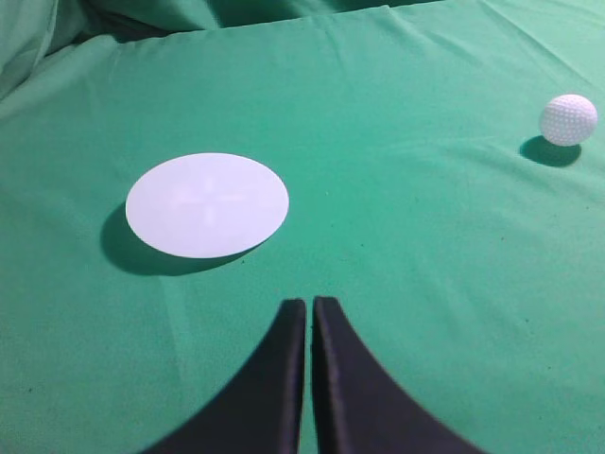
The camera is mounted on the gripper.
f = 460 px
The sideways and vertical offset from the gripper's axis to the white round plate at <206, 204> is 3.0in left and 1.9in down.
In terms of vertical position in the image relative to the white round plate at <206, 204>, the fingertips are further down.
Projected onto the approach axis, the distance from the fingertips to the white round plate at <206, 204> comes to 8.8in.
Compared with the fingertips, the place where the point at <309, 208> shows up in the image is higher.
